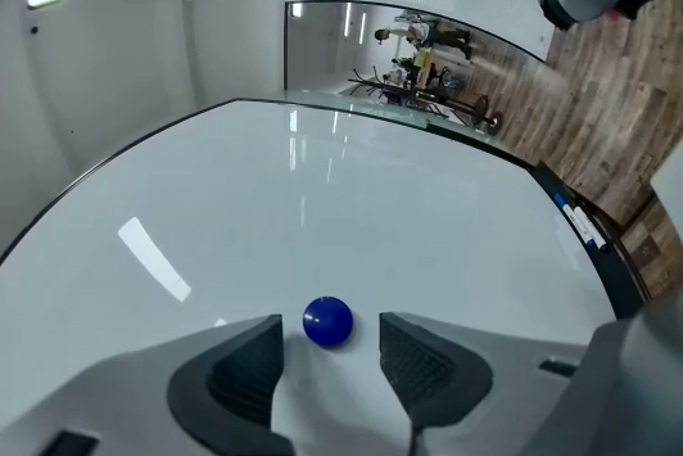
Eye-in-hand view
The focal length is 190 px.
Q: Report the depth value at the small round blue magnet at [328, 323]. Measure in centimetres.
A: ~10.0 centimetres
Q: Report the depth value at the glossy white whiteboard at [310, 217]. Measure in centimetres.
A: ~18.1 centimetres
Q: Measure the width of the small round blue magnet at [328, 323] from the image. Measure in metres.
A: ~0.030 metres
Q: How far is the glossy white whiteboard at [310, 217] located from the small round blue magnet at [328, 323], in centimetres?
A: ~10.3 centimetres
